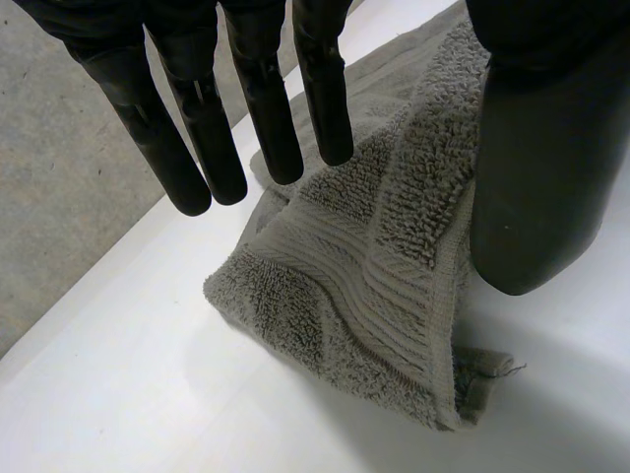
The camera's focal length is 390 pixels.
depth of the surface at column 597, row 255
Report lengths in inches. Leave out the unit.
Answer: 6.2
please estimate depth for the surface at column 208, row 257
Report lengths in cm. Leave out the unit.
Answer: 38.0
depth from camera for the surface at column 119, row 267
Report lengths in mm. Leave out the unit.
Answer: 551
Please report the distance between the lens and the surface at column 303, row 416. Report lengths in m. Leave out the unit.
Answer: 0.188
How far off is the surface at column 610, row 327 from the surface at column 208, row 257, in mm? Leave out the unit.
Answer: 322
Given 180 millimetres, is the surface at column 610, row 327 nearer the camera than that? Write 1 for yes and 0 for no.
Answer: 1
